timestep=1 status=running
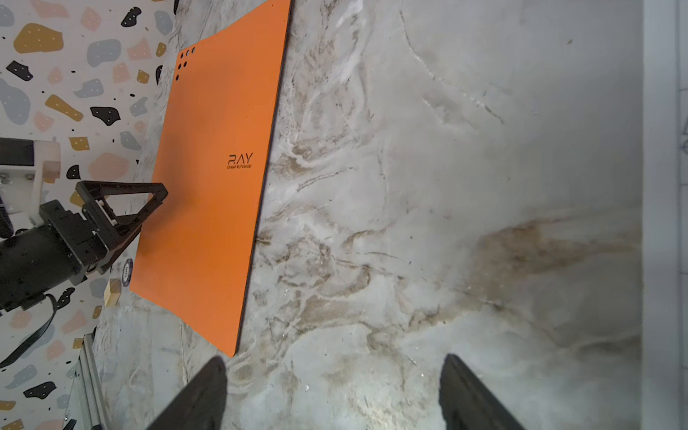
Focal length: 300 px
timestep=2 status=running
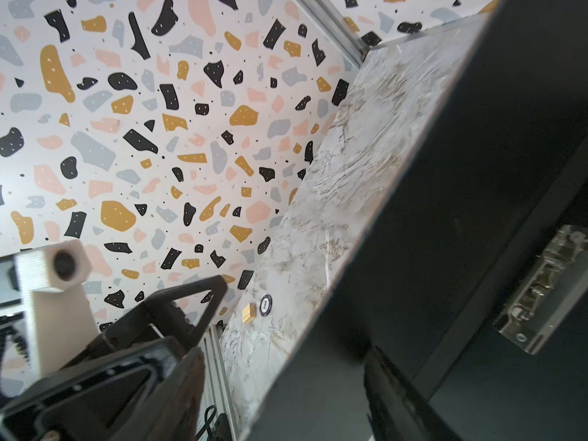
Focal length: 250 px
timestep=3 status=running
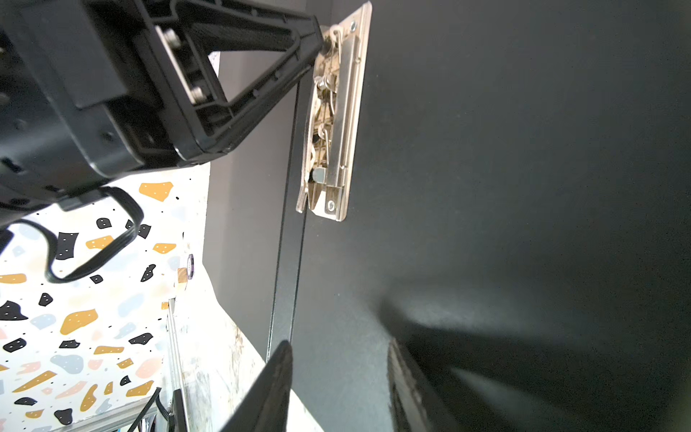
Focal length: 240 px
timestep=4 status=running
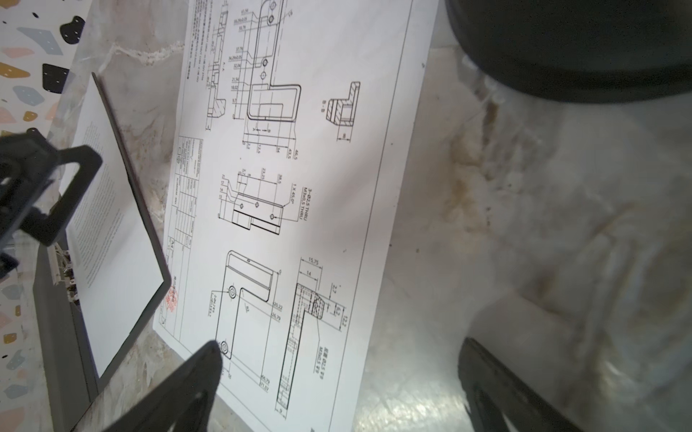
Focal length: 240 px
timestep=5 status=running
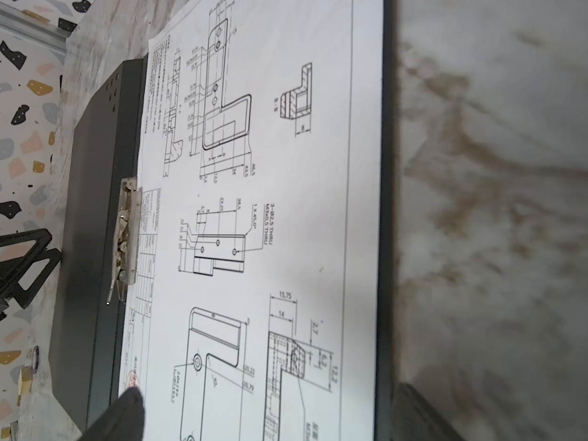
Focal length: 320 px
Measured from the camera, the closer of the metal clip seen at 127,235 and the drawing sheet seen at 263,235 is the drawing sheet.
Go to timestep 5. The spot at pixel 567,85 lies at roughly 0.081 m from the camera.
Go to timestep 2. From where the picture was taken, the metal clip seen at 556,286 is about 0.197 m away.
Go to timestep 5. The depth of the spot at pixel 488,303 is 0.087 m.
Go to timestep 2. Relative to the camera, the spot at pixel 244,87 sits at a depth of 0.504 m.
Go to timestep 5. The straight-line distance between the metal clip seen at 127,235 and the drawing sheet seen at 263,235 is 0.165 m.
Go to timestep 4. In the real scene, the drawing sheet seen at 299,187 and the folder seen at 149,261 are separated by 0.193 m, point to point.
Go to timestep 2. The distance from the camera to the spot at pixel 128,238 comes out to 0.508 m.
